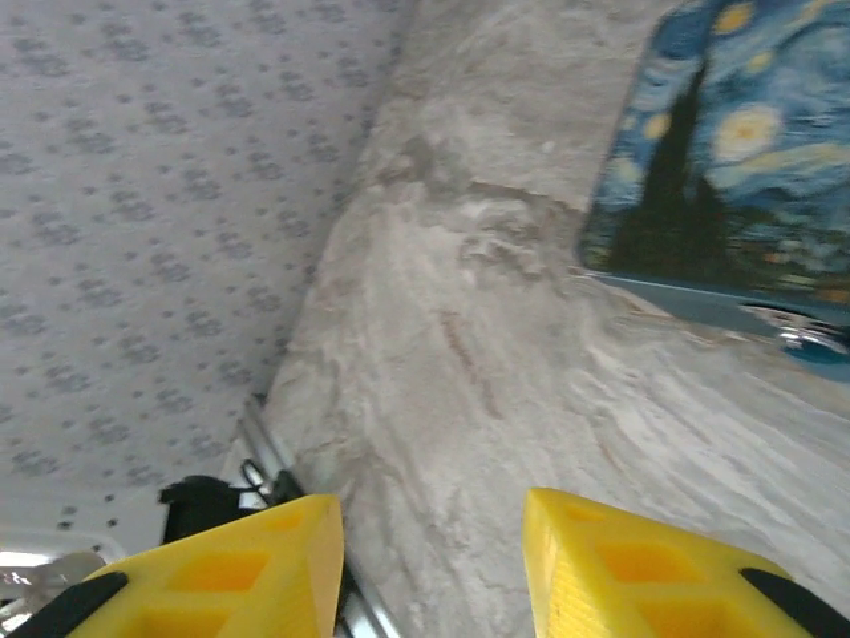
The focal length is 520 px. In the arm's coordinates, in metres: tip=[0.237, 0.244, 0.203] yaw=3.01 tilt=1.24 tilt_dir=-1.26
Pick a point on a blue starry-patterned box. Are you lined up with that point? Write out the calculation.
Blue starry-patterned box: pixel (719, 218)
Going straight down, the gripper lands at: (826, 583)
Error right in the image ~ 0.036 m, after correcting for the viewing angle (in raw pixels, the point is left of the landing spot)
Error up in the image ~ 0.110 m
Image right, in the arm's axes = (cos(yaw), sin(yaw)) = (cos(3.01), sin(3.01)) = (-0.991, 0.131)
Image up, in the arm's axes = (-sin(yaw), cos(yaw)) = (-0.131, -0.991)
Move = error right * image right + error up * image up = 0.036 * (-0.991, 0.131) + 0.110 * (-0.131, -0.991) = (-0.050, -0.104) m
Goal = tip + move = (0.237, 0.244) + (-0.050, -0.104) = (0.187, 0.140) m
Length of the move = sqrt((-0.050)**2 + (-0.104)**2) = 0.115 m
Lined up (within 0.02 m)? 0.115 >= 0.02, so no
